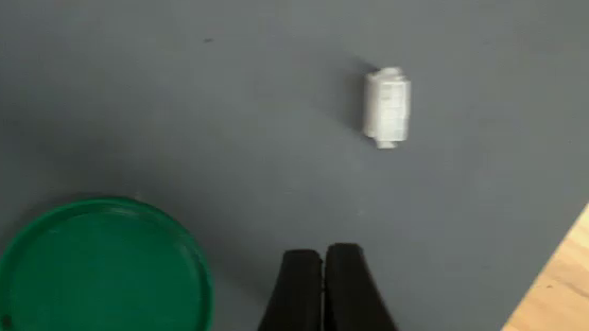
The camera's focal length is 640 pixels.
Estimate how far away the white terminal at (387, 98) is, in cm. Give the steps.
True size ≈ 3.2 cm
Opposite edges: (386, 148), (388, 67)
Size in the image = √((388 - 386)² + (148 - 67)²) = 81 px
Depth = focal length · true size / size in the image = 640 · 3.2 / 81 = 25.3 cm
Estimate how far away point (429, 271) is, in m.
0.278
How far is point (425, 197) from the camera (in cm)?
27.3
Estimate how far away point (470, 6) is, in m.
0.261
